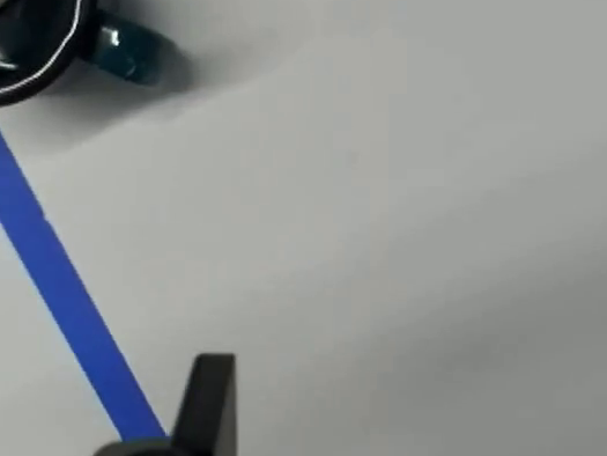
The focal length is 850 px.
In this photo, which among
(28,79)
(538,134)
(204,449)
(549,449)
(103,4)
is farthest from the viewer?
(549,449)

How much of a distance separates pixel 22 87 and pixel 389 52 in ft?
0.635

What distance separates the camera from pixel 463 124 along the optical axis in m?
0.465

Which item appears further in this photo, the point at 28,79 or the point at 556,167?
the point at 556,167

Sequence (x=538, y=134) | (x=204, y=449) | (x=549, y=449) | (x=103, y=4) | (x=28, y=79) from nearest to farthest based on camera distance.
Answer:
(x=204, y=449) → (x=28, y=79) → (x=103, y=4) → (x=538, y=134) → (x=549, y=449)

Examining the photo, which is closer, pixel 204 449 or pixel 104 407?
pixel 204 449

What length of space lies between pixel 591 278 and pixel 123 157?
0.272m

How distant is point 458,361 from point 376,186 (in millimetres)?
114

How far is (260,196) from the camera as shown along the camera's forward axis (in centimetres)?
46.4

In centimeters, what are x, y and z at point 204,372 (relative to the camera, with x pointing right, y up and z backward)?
(-1.7, -2.5, -14.6)

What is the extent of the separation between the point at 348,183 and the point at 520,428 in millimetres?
182

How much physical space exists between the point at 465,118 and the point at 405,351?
0.443 feet

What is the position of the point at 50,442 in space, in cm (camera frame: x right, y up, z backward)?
(-14.6, -12.4, -48.0)

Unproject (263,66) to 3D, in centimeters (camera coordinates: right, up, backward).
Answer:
(-2.1, 8.4, -45.2)

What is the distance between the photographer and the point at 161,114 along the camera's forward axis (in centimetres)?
45.3

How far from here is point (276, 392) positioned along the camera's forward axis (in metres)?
0.485

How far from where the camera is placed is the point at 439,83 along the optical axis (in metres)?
0.460

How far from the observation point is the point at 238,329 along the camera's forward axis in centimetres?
47.7

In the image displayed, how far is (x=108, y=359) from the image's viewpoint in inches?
18.67

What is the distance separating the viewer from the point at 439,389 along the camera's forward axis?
1.616 feet

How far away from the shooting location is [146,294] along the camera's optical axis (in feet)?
1.540

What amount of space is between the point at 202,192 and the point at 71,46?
0.128 metres

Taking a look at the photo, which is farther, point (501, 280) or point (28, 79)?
point (501, 280)
